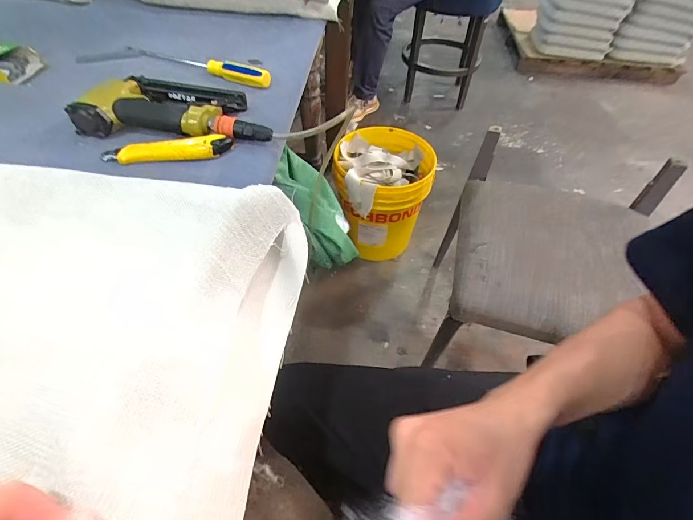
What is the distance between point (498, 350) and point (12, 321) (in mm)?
1225

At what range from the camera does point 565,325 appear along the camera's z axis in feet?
2.379

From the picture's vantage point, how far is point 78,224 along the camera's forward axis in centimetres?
31.6

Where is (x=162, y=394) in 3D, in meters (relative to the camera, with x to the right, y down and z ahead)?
(-0.113, 0.082, 0.234)

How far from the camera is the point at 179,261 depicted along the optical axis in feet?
0.973

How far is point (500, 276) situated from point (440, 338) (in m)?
0.180

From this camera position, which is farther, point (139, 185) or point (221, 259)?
point (139, 185)

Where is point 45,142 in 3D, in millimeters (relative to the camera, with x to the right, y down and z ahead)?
(-399, -155, 503)

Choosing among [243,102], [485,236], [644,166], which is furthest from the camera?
[644,166]

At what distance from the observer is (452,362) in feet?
3.873

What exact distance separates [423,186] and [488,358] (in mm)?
586

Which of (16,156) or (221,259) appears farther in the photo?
(16,156)

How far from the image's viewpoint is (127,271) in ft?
0.956

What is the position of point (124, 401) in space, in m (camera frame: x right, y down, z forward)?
(-0.131, 0.084, 0.226)

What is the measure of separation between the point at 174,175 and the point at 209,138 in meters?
0.065

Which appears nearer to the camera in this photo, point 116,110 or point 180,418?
point 180,418

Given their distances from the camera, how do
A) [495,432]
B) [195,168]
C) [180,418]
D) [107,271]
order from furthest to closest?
1. [195,168]
2. [107,271]
3. [495,432]
4. [180,418]

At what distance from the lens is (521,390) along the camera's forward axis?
12.01 inches

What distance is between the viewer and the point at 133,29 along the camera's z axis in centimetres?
79.3

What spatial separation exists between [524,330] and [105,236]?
720mm

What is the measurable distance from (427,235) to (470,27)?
56.52 inches

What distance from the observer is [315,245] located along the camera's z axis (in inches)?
31.40

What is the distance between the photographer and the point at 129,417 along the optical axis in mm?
222
